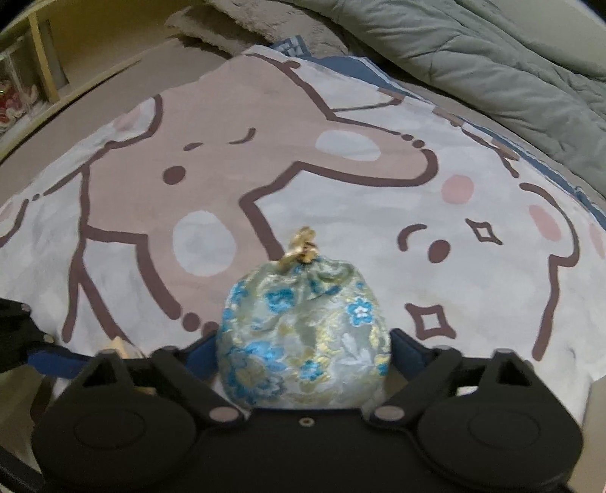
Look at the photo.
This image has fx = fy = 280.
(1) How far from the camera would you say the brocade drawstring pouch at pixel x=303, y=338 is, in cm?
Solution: About 11.6 cm.
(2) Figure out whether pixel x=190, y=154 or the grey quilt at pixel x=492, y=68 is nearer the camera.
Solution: It's pixel x=190, y=154.
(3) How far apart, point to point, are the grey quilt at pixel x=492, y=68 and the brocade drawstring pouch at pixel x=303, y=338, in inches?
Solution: I get 21.2 in.
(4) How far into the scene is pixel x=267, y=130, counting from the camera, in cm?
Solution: Maybe 28.1 cm.
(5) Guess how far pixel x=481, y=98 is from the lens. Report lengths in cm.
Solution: I'd estimate 36.1 cm.
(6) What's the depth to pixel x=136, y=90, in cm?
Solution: About 37.4 cm.
